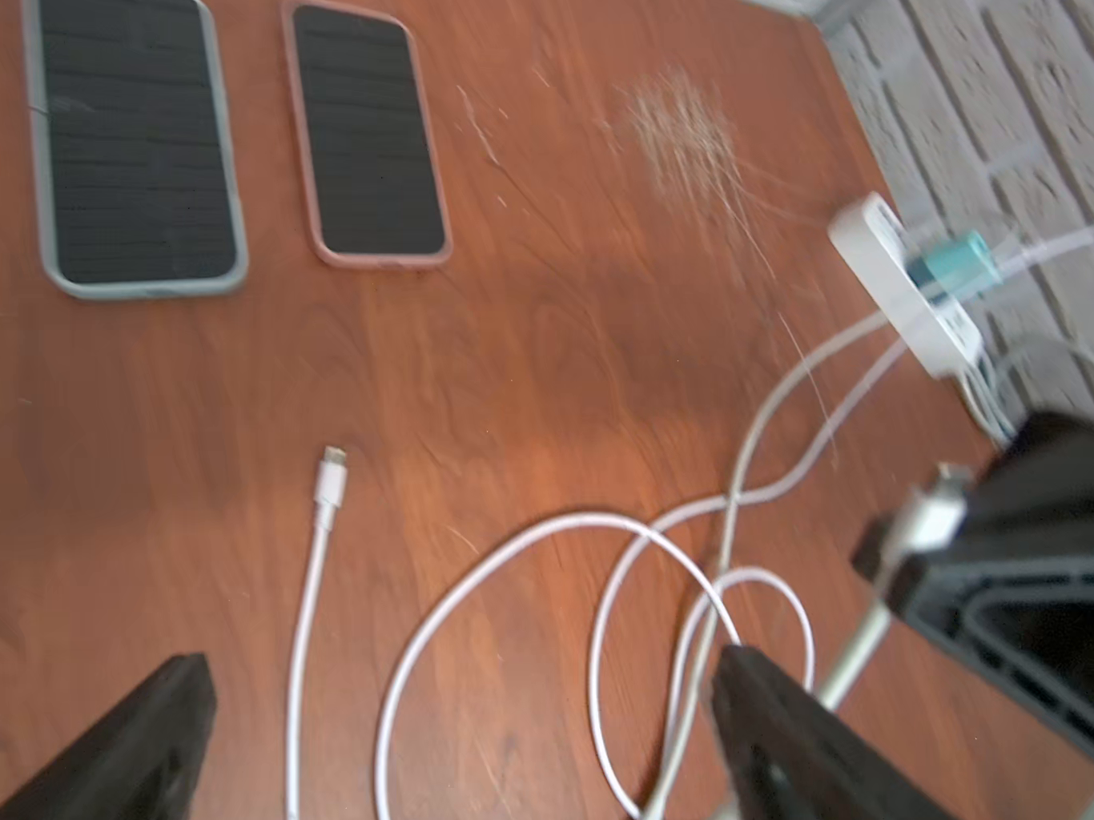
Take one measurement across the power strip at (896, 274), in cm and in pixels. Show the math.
Physical size ~ 17.1 cm
Opposite edges: (848, 208), (966, 369)
Size in the image = sqrt((966 - 848)**2 + (369 - 208)**2) = 200 px
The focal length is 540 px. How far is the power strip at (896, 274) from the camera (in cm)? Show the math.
Distance = focal length * physical size / size in the image = 540 * 17.1 / 200 = 46.2 cm
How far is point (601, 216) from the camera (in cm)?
36.1
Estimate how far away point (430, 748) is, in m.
0.225
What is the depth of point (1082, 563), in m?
0.111
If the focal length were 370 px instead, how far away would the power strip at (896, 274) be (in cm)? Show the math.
Distance = focal length * physical size / size in the image = 370 * 17.1 / 200 = 31.6 cm
